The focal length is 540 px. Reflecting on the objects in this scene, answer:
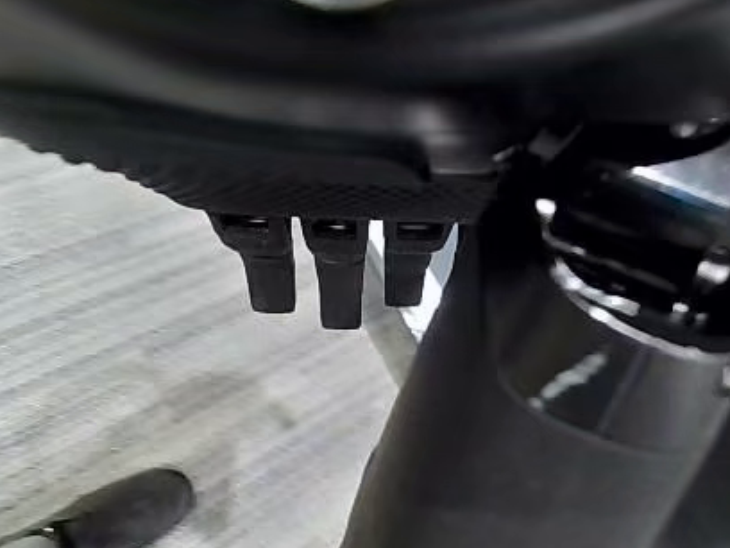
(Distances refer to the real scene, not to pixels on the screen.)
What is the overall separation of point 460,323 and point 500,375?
0.037ft

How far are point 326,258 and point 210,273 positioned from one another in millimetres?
554

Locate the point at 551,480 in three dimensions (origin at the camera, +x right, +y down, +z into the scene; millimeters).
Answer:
(28, 31, 78)

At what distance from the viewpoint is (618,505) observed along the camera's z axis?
0.076 metres

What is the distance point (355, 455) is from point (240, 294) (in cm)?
24.1

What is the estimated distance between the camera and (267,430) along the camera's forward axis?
0.636 m

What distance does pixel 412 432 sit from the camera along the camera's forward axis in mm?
96

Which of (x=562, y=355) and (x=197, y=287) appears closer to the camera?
(x=562, y=355)

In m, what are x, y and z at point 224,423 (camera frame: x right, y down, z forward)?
(-0.160, 0.172, 0.625)

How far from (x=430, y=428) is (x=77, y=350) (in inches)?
24.00

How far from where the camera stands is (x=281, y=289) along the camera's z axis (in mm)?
164

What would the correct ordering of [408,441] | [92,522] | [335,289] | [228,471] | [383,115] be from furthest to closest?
[228,471] > [92,522] > [335,289] > [408,441] > [383,115]

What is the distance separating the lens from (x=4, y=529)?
1.777 ft

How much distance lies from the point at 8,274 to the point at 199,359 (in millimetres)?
212

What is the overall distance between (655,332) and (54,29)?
7.5cm

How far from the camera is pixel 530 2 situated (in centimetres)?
5.1

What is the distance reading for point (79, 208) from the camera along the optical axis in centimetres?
65.2

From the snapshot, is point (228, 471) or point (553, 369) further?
point (228, 471)

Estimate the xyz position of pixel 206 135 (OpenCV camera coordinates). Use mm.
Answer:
(-18, -16, 67)

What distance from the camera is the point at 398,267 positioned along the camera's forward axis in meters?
0.161

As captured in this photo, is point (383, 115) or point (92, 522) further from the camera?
point (92, 522)

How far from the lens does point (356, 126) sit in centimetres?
6.4

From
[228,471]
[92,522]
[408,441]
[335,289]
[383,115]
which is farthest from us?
[228,471]
